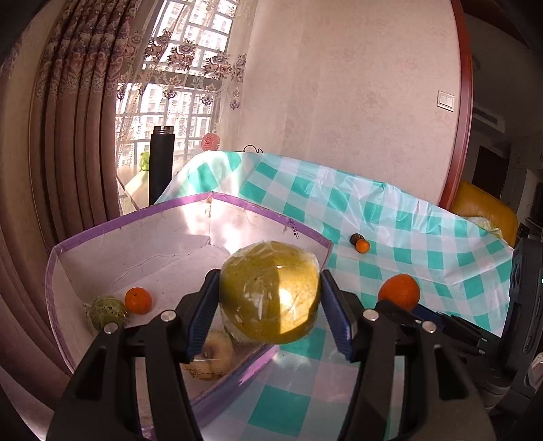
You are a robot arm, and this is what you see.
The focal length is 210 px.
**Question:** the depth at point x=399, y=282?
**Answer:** Approximately 154 mm.

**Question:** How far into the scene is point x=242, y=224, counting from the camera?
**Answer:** Approximately 371 mm.

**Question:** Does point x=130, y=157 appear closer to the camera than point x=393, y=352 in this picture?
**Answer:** No.

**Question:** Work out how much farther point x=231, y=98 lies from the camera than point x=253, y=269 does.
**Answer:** Approximately 938 mm.

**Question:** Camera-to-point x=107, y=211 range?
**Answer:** Approximately 632 mm.

